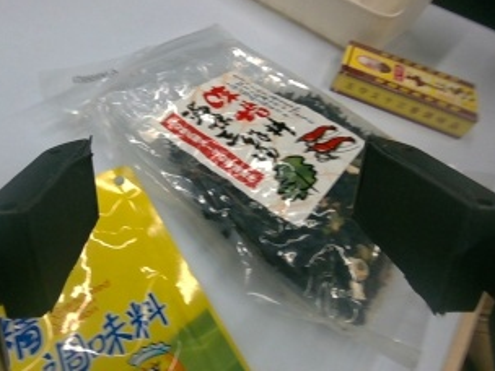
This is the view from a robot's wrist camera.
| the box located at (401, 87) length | 12.0 cm |
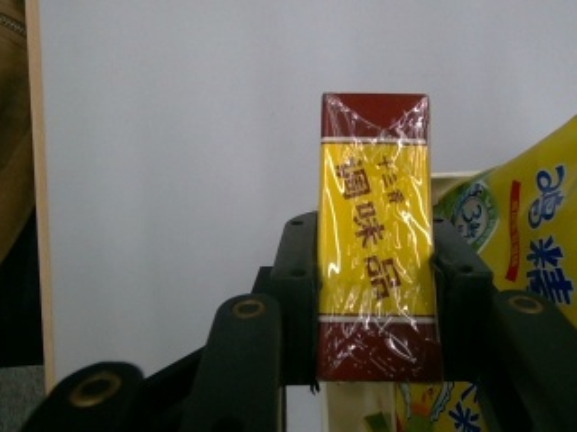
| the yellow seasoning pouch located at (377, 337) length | 6.4 cm |
